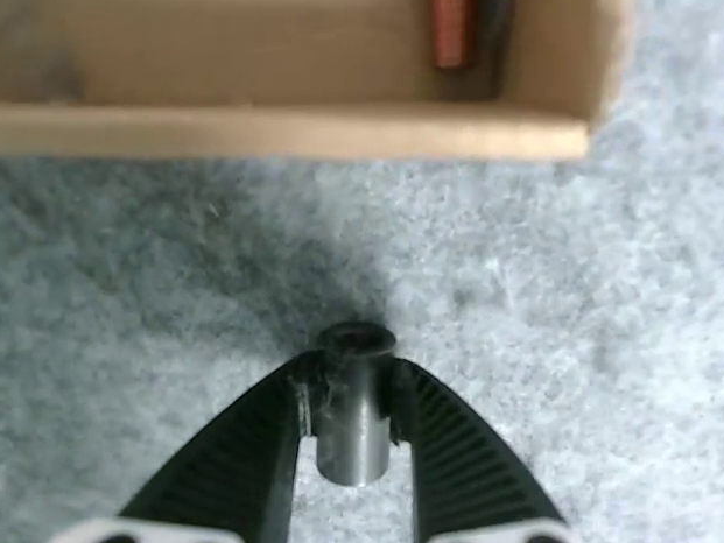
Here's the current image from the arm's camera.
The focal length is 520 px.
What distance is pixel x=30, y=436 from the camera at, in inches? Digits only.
5.5
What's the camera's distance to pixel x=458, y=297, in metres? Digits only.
0.121
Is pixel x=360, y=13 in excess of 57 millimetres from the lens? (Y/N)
Y
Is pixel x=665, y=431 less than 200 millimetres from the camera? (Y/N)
Y
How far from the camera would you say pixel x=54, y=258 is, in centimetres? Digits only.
12.4
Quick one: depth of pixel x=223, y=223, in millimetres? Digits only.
119
